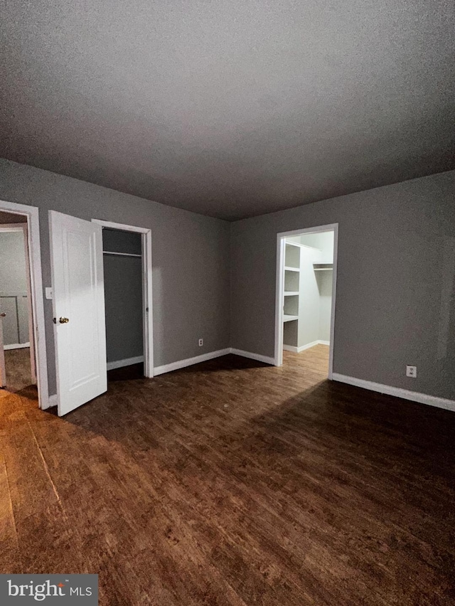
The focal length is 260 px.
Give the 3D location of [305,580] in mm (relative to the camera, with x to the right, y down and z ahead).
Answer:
(360, 1284, 1203)

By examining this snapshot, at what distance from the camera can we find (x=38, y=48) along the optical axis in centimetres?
130

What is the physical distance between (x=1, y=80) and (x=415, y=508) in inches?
139

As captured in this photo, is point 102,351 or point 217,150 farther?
point 102,351

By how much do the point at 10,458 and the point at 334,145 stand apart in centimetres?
364

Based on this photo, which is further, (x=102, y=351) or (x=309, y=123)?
(x=102, y=351)

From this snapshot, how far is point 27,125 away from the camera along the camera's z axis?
195cm

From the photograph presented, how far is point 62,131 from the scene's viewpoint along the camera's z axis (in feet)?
6.63

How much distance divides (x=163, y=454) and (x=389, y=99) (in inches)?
117

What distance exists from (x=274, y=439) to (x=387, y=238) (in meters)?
2.68

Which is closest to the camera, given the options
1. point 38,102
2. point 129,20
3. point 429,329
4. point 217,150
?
point 129,20

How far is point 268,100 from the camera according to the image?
1655 mm

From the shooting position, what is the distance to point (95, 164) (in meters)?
2.59

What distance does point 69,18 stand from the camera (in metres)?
1.15

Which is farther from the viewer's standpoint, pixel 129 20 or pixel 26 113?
pixel 26 113

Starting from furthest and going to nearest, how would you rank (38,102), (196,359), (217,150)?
(196,359) > (217,150) > (38,102)

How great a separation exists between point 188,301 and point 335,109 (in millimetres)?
3175

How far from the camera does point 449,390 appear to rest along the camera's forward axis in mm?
2867

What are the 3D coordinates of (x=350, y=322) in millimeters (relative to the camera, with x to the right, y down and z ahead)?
(1679, 266, 3539)

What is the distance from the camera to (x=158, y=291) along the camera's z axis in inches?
152

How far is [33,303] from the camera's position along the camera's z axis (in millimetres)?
2812

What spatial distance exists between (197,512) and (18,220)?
4349mm

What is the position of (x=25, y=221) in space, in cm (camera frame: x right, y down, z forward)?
(-276, -112, 356)
